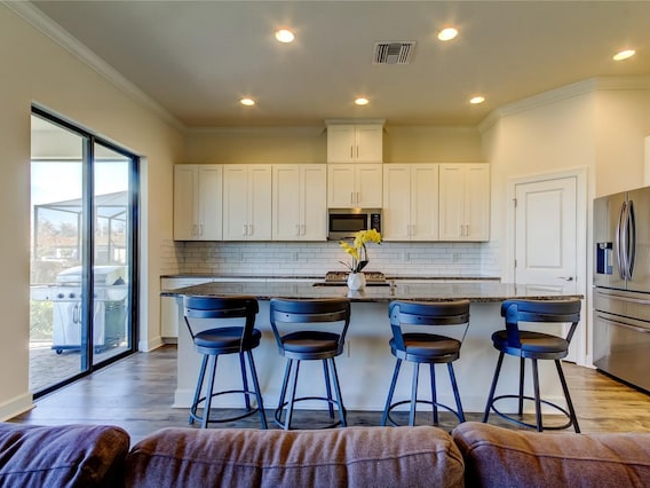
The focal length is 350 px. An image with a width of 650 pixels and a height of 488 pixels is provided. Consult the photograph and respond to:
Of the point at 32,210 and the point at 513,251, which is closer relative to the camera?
the point at 32,210

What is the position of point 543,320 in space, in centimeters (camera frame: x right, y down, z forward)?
(135, 47, 213)

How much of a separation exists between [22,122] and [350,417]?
325 cm

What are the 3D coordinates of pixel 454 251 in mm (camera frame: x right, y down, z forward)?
(1903, 109, 5059)

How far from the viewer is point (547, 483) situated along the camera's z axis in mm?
675

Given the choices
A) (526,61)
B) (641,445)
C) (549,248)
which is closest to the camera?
(641,445)

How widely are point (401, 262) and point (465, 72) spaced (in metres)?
2.60

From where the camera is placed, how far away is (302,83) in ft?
12.4

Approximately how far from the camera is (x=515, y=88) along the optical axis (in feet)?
12.6

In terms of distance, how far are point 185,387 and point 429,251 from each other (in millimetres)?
3654

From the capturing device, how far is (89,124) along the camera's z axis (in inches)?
132

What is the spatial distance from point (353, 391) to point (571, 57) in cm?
359

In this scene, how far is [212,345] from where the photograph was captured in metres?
2.29

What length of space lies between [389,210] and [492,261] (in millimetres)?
1562

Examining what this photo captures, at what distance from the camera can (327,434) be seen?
794 millimetres

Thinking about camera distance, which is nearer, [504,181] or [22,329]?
[22,329]

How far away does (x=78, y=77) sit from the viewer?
126 inches

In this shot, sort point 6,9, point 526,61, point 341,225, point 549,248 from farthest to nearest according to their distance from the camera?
1. point 341,225
2. point 549,248
3. point 526,61
4. point 6,9

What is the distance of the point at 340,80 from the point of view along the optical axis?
3.69 m

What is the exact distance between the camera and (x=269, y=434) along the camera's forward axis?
80 centimetres

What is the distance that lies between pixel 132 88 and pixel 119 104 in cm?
25

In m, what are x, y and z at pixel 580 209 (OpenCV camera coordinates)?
(2.78, -0.38, 3.72)

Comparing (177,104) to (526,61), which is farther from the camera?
(177,104)
